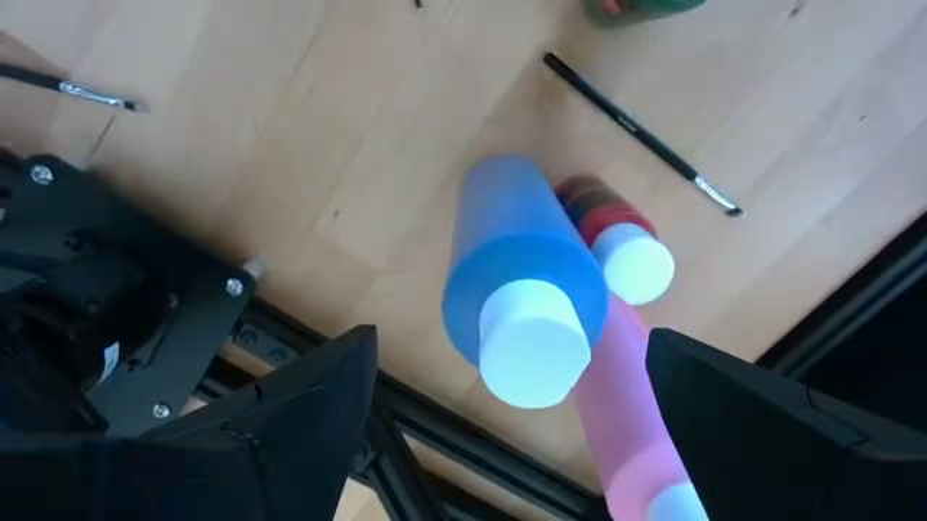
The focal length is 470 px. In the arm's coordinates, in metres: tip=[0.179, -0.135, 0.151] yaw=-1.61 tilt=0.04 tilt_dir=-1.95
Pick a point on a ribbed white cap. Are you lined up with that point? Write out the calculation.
Ribbed white cap: at (536, 352)
Spot straight below the gripper: (508, 335)
Gap right in the image: about 0.007 m
Gap up in the image: about -0.005 m
Image right, in the arm's axes = (cos(yaw), sin(yaw)) = (cos(-1.61), sin(-1.61)) = (-0.039, -0.999)
Image up, in the arm's axes = (-sin(yaw), cos(yaw)) = (0.999, -0.039)
Move = gap right * image right + gap up * image up = 0.007 * (-0.039, -0.999) + (-0.005) * (0.999, -0.039) = (-0.005, -0.007) m
Target = tip + move = (0.179, -0.135) + (-0.005, -0.007) = (0.174, -0.142) m
Distance to move = sqrt((-0.005)^2 + (-0.007)^2) = 0.009 m
Lined up (within 0.02 m)? 0.009 < 0.02, so yes
